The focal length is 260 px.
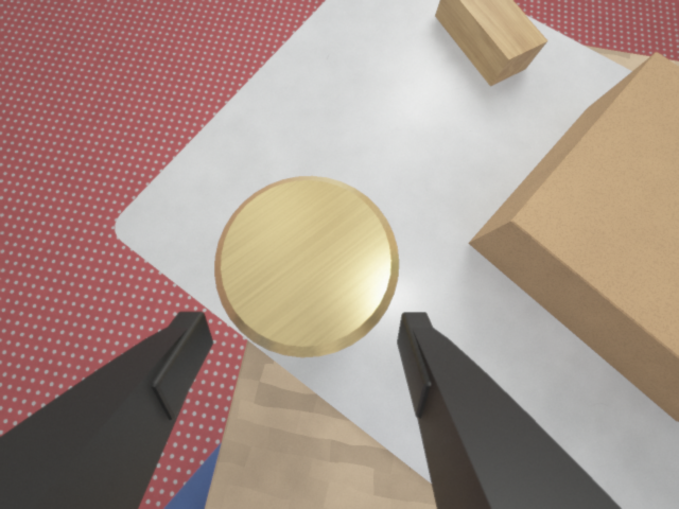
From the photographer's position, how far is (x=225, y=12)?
4.350ft

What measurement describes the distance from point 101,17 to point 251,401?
2028 millimetres

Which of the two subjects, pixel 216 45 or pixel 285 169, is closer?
pixel 285 169

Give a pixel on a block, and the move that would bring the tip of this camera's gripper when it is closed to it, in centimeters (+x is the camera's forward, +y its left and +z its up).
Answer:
(491, 35), offset (14.5, -14.5, 21.6)

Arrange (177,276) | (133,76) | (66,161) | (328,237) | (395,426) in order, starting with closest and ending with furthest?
(328,237) → (395,426) → (177,276) → (66,161) → (133,76)

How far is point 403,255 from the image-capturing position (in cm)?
21.7

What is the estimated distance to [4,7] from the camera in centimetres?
130.7

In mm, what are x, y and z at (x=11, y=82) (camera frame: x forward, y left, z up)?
(1216, 1513, 794)

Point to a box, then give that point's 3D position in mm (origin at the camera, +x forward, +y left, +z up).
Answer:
(606, 230), at (165, -166, 15)

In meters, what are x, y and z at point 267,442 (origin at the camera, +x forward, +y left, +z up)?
(0.188, 0.051, -0.134)

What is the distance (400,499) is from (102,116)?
1.693m

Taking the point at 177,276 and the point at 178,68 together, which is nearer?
the point at 177,276

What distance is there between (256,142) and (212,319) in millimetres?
941

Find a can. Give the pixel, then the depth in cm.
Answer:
[307,266], 9.0 cm

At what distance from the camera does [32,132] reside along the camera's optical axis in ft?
3.818

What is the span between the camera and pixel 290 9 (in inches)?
52.67

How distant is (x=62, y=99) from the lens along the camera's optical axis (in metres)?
1.202

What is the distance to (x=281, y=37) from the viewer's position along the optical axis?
1.298m

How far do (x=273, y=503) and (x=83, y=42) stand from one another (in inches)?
78.85

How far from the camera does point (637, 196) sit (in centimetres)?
17.0
